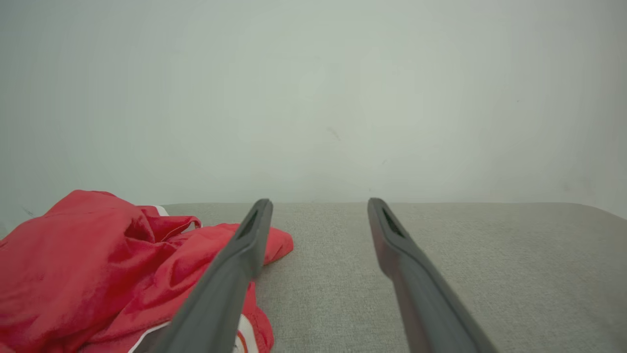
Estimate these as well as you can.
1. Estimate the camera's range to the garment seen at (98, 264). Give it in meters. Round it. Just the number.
0.16
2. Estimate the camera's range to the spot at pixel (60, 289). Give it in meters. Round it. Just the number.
0.14
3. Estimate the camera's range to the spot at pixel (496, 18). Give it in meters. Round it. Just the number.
0.56
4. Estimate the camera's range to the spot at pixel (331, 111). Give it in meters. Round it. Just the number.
0.60
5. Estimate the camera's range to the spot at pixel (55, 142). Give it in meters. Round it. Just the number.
0.56
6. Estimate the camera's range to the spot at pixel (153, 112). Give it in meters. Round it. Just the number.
0.56
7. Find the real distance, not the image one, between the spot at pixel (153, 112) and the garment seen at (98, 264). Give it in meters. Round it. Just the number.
0.50
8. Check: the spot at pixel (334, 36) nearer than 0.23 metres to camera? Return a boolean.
false
